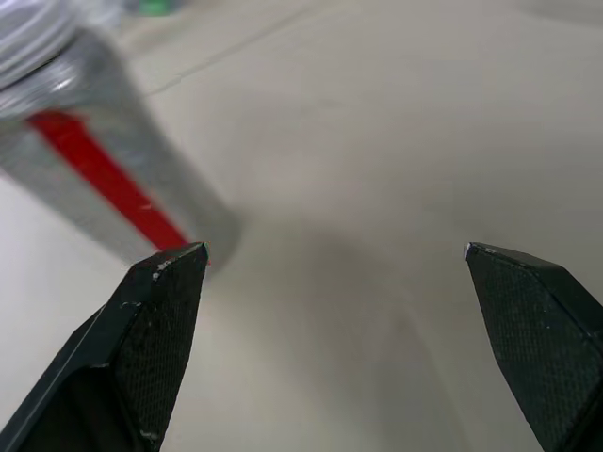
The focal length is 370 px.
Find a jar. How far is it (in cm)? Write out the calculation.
Pixel: (95, 160)
Opposite edges: (29, 190), (144, 107)
Size in the image = sqrt((144 - 29)^2 + (190 - 107)^2) = 142 px
Real size: about 4.0 cm
Distance from the camera = focal length * real size / size in the image = 370 * 4.0 / 142 = 10.4 cm
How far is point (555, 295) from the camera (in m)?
0.066
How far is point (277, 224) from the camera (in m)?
0.164
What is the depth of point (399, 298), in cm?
12.5
